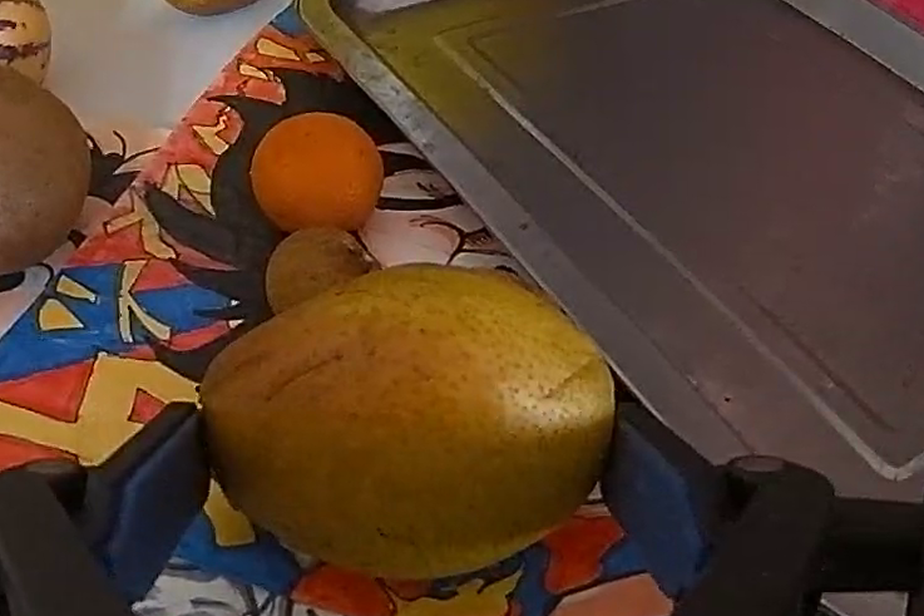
### Relative to the yellow-green speckled pear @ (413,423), is the small orange @ (316,168) farther from or closer to the camera?
farther

### Up or down in the image: which way must the yellow-green speckled pear move to reach the small orange @ (316,168)?
up

### Is the yellow-green speckled pear more than 0.1 m wide? Yes or no?
No

